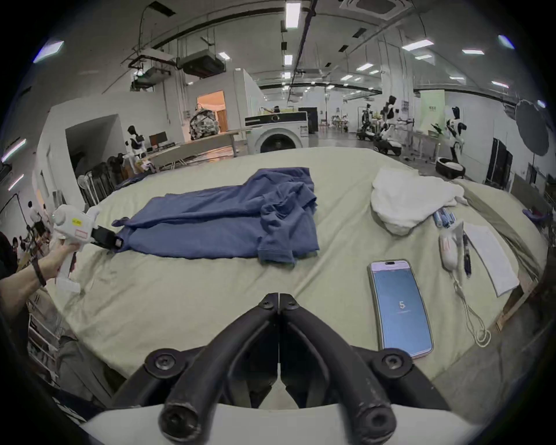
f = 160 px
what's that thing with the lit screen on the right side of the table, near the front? it's a smartphone with a blue screen.
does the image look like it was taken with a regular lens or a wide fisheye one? a wide fisheye one
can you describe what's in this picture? a dark gripper points at a table covered in pale green cloth with a blue garment, a white cloth and a phone on it, while a hand on the left holds another gripper device, all inside a big workshop-like room.
Checking: how far is the phone located at (400, 306) from my camera right now? (Unit: centimetres) No need to be exact. Answer in a sentence. The camera is 16 centimetres from the phone located at (400, 306).
Distance of the white cloth located at (412, 198) relative to the phone located at (400, 306)? (Unit: centimetres) No need to be exact. Tell me briefly. ~30 centimetres
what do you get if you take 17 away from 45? 28
